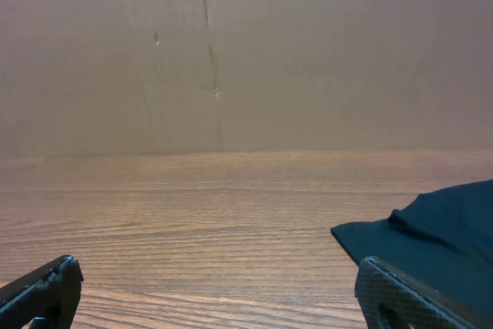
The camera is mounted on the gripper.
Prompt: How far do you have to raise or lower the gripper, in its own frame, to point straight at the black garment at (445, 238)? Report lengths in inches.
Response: down: 5.8

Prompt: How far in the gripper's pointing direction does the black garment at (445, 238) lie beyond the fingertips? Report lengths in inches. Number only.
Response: 7.9

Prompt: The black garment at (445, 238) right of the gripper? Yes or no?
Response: Yes

